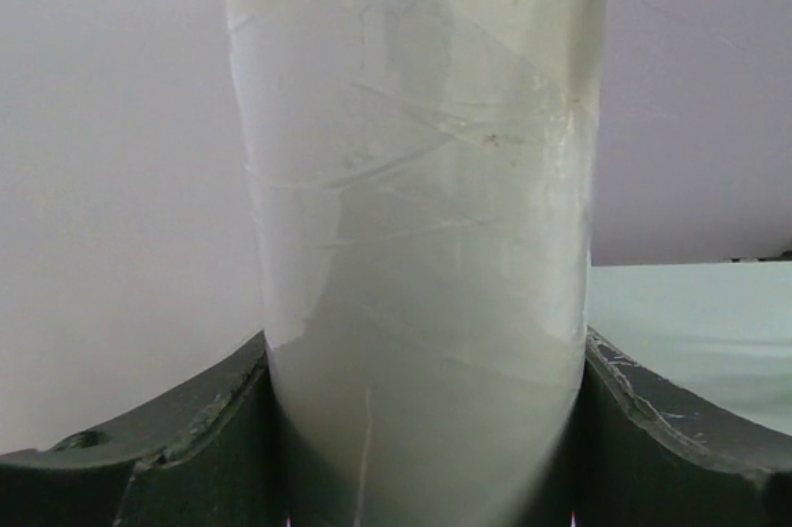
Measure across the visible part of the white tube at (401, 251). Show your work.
Physical size ≈ 5.2 cm
Endpoints: (261, 251), (587, 251)
Size in the image = 587 − 261 = 326 px
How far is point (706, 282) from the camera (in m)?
0.688
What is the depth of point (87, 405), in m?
0.691
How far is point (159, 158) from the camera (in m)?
0.786
